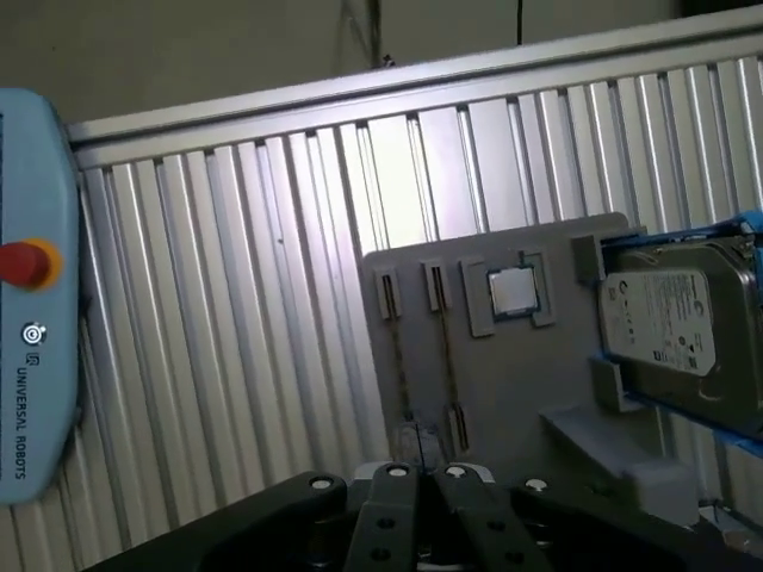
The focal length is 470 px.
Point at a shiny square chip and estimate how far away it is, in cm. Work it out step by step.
Pixel: (515, 290)
Endpoints: (510, 269), (517, 316)
Size in pixels = sqrt((517 - 510)^2 + (316 - 269)^2) = 48 px
Actual size ≈ 3.5 cm
Distance = focal length * actual size / size in pixels = 470 * 3.5 / 48 = 34.3 cm
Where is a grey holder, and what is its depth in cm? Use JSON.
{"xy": [526, 380], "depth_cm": 35.8}
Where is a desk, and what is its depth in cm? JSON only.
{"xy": [239, 335], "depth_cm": 36.3}
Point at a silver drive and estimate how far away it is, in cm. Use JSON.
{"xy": [672, 322], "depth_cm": 26.9}
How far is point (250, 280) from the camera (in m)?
0.361
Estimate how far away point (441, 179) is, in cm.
36.0
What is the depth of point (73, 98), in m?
1.121
